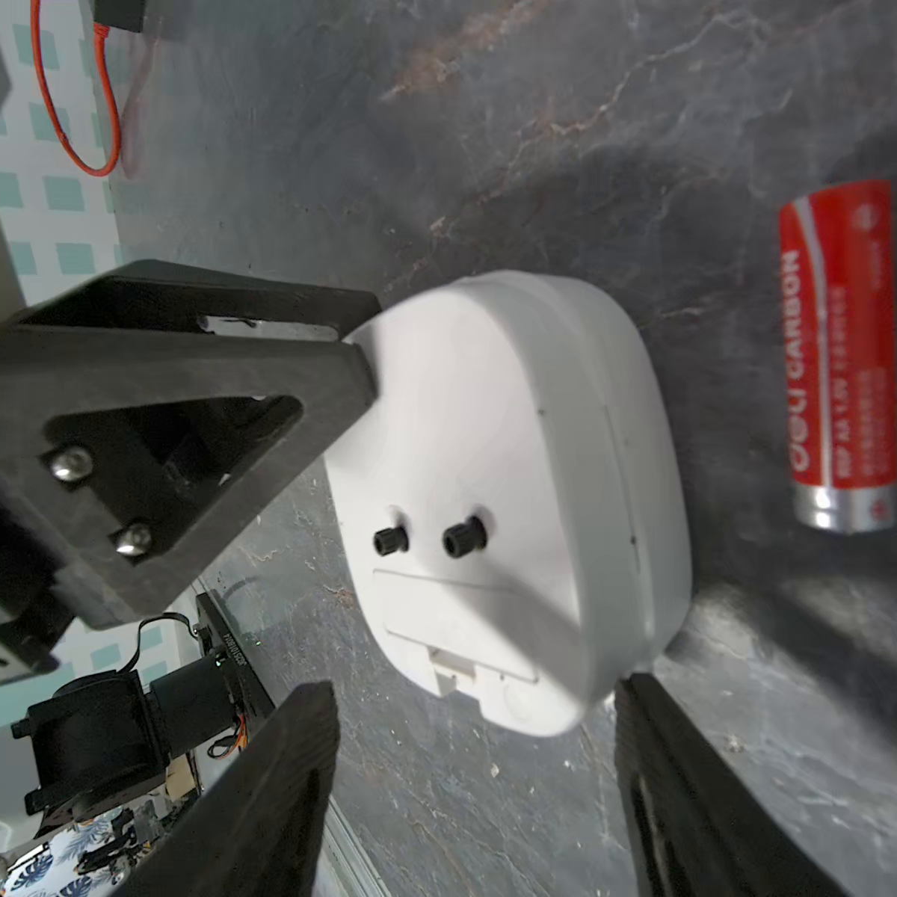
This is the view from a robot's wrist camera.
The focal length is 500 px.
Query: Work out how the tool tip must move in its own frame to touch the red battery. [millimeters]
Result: Right by 53 mm; up by 65 mm; forward by 8 mm.
